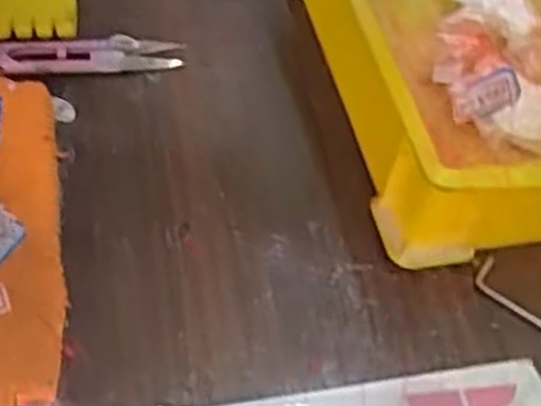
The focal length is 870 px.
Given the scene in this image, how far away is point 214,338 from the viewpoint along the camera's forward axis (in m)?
0.384

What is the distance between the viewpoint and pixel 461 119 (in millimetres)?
464

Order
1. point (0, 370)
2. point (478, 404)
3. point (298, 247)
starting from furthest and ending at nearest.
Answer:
point (298, 247)
point (478, 404)
point (0, 370)

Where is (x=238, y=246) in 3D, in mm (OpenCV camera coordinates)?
(-15, 21, 418)

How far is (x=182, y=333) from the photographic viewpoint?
0.381 meters

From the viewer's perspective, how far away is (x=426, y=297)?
414 millimetres

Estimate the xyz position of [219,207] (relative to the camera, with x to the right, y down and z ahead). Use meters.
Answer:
(-0.025, 0.002, 0.427)

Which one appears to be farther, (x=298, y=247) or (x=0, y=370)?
(x=298, y=247)

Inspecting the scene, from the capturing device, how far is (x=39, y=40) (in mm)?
467

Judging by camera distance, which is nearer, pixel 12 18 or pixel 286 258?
pixel 286 258

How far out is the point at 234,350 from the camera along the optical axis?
0.383 meters

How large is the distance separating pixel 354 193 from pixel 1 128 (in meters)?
0.177

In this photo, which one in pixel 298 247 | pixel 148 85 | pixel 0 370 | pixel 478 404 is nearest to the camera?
pixel 0 370

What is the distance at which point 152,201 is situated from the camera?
0.425 meters

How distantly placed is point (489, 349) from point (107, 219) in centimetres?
18.5

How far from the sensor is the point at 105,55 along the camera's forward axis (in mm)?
469

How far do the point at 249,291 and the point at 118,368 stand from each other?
0.232ft

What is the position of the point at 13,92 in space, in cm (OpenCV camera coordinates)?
(-12.9, -5.5, 43.2)

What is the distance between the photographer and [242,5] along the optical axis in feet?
1.671

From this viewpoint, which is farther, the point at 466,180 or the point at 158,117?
the point at 158,117

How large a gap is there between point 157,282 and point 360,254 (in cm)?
9.8

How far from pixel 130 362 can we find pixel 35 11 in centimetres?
20.5

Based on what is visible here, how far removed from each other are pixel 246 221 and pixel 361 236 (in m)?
0.056
